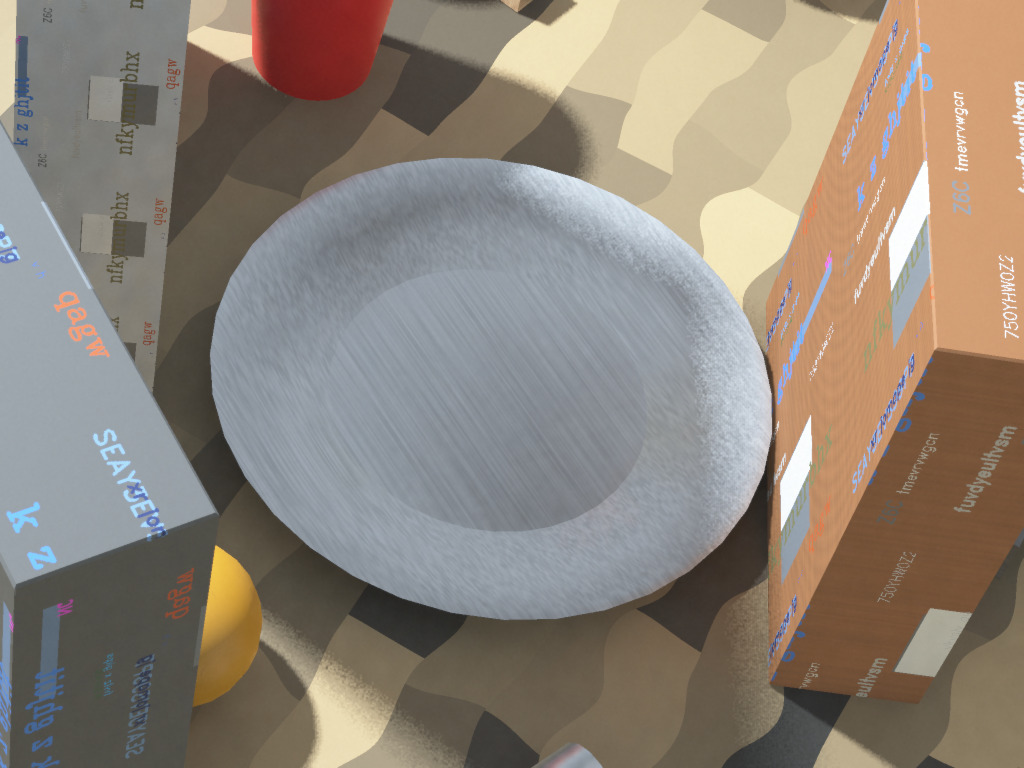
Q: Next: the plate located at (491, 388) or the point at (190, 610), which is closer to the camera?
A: The point at (190, 610).
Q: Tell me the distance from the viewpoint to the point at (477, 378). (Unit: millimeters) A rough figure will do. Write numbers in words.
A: One thousand twenty-three millimetres.
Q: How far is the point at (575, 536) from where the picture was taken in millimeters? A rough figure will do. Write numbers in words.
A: Nine hundred eighty-three millimetres.
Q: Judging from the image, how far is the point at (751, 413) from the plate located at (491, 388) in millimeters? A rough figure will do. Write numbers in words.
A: One hundred two millimetres.
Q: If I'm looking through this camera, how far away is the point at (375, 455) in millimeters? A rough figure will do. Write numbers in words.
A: Nine hundred ninety-four millimetres.
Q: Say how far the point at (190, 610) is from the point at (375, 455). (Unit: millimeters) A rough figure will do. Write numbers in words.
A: Three hundred thirty-three millimetres.
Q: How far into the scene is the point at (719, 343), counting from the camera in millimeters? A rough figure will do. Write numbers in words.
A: One thousand forty millimetres.
